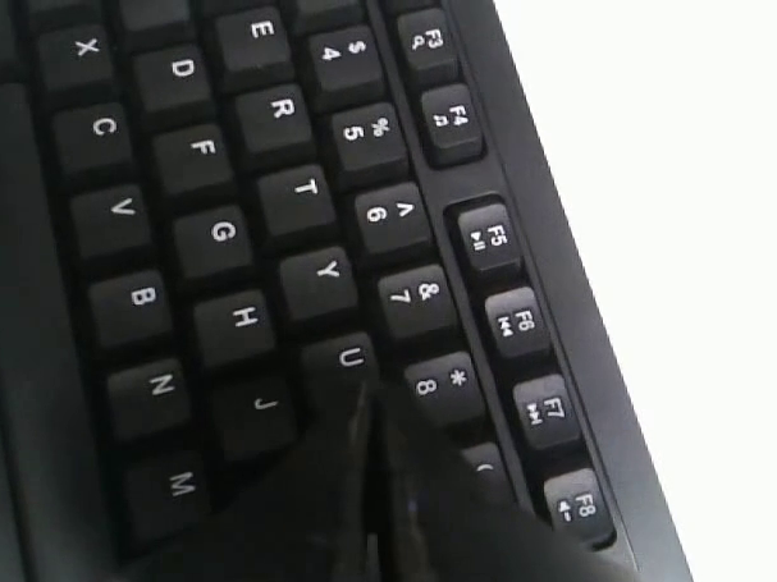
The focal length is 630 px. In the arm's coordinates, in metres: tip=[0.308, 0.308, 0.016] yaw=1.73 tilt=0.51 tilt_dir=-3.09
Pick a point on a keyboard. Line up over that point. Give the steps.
Keyboard: pixel (241, 207)
Spot straight below the gripper: (370, 452)
Gap right in the image ≈ -0.029 m
Gap up in the image ≈ 0.051 m
Image right, in the arm's axes = (cos(yaw), sin(yaw)) = (cos(1.73), sin(1.73)) = (-0.159, 0.987)
Image up, in the arm's axes = (-sin(yaw), cos(yaw)) = (-0.987, -0.159)
Move = gap right × image right + gap up × image up = -0.029 × (-0.159, 0.987) + 0.051 × (-0.987, -0.159) = (-0.046, -0.037) m
New position = tip + move = (0.308, 0.308) + (-0.046, -0.037) = (0.262, 0.271) m
Length of the move = √((-0.046)² + (-0.037)²) = 0.059 m
Lined up before the move (within 0.02 m)? 0.059 ≥ 0.02, so no
